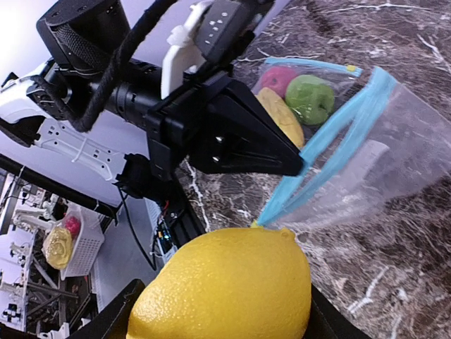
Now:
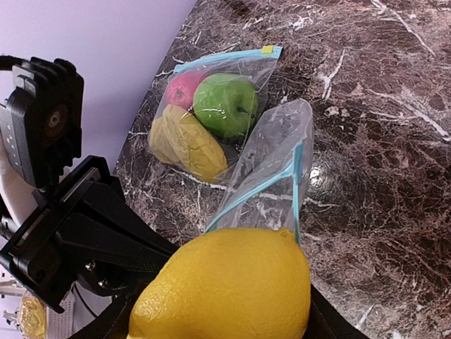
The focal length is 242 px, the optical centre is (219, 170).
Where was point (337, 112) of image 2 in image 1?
[389, 126]
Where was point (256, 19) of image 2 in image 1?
[340, 38]
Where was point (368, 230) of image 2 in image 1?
[395, 210]
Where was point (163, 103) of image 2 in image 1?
[259, 85]
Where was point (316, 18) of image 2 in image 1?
[388, 53]
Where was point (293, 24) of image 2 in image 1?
[370, 52]
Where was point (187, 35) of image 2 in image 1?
[274, 33]
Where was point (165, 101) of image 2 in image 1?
[261, 84]
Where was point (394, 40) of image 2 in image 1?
[441, 85]
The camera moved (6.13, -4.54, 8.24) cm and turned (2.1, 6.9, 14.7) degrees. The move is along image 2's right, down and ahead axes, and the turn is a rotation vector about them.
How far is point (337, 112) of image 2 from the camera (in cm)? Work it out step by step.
In image 1: (389, 126)
Lens distortion: too large to triangulate
Estimated depth ≈ 22.5 cm
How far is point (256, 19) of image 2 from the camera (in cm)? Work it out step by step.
In image 1: (340, 38)
Lens distortion: too large to triangulate
Estimated depth ≈ 35.8 cm
